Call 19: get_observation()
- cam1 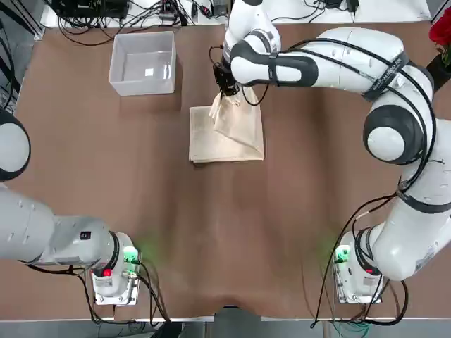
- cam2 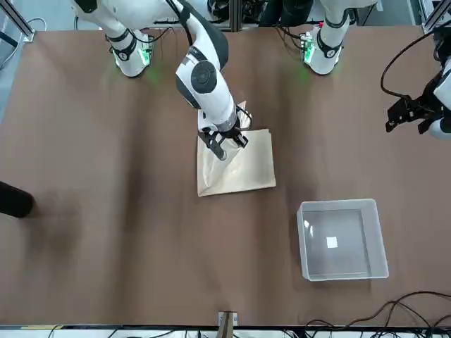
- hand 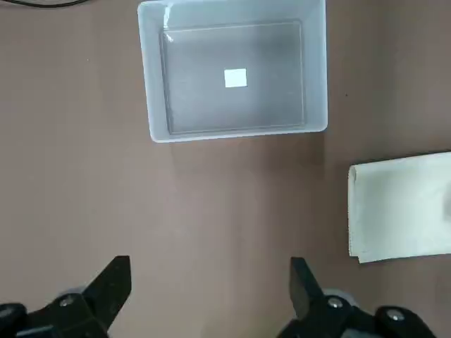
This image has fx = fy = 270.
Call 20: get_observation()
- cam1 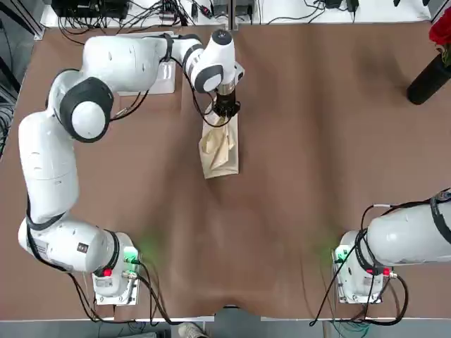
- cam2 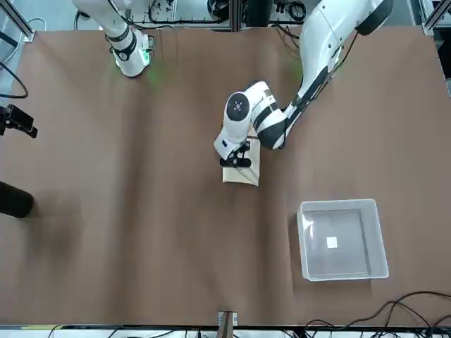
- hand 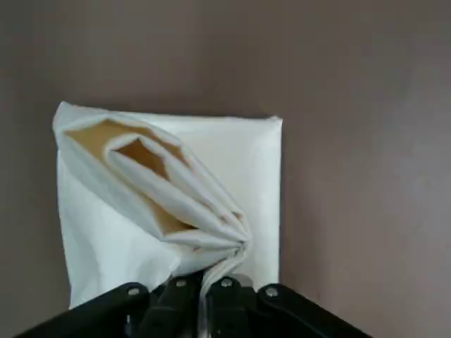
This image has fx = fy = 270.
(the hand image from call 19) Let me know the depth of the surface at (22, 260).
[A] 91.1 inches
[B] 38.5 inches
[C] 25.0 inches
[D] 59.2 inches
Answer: C
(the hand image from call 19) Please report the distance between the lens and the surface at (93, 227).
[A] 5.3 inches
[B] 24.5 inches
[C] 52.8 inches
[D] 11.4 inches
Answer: B
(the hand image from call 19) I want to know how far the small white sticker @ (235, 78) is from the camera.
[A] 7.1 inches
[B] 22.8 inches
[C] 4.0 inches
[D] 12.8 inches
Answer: B
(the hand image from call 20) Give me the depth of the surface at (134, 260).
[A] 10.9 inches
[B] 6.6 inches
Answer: B
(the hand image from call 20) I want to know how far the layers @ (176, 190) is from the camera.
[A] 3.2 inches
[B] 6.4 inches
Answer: B
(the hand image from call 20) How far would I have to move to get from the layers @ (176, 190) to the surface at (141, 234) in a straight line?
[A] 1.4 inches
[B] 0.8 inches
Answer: A
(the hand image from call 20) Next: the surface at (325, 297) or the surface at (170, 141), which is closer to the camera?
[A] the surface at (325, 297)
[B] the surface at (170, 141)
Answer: B
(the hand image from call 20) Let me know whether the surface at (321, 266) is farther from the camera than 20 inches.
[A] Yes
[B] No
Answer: B
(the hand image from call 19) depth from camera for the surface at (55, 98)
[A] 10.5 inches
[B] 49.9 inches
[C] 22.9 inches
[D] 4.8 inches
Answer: C
